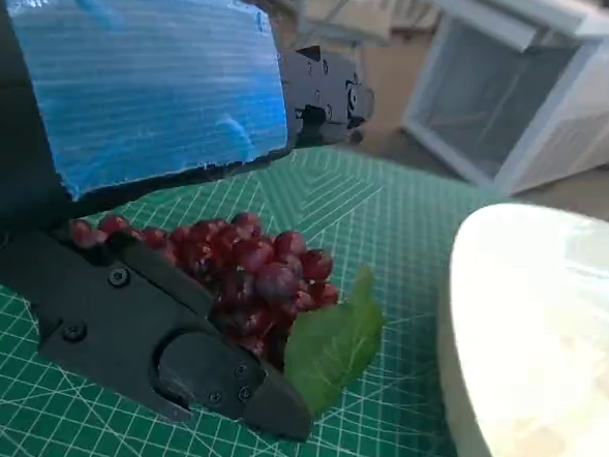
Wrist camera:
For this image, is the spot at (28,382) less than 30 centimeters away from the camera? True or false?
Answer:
true
